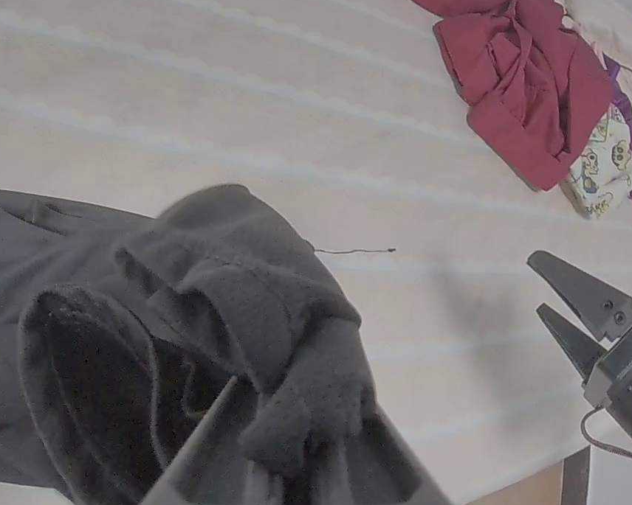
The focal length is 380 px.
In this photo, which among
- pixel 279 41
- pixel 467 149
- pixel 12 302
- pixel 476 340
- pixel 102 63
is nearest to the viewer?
pixel 12 302

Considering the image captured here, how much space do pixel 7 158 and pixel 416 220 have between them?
1.158 feet

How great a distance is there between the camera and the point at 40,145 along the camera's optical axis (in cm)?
22.9

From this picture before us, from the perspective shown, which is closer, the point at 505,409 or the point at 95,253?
the point at 95,253

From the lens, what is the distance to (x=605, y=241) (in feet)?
1.79

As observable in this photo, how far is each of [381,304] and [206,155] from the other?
19.3cm

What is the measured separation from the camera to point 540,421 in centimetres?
40.8

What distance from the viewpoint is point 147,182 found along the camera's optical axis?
0.26m

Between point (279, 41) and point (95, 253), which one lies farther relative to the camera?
point (279, 41)

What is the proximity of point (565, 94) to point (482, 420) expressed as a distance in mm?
424

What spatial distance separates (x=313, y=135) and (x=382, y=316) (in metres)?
0.17

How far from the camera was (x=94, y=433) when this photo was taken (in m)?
0.20

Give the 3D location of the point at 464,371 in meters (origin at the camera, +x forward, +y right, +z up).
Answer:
(0.366, 0.143, -0.120)

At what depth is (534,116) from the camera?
45.0cm

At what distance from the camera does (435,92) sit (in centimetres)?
42.2

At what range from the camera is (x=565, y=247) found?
1.585ft

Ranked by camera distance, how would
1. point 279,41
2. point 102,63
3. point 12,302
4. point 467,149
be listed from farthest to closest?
point 467,149, point 279,41, point 102,63, point 12,302

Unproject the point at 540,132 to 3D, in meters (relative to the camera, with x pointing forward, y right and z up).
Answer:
(0.454, 0.303, 0.147)

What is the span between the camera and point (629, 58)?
0.76 meters

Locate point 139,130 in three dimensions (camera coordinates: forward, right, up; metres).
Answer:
(0.264, -0.136, 0.089)

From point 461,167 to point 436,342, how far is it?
194 mm

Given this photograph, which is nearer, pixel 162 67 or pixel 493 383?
pixel 162 67

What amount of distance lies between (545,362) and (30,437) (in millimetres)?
494
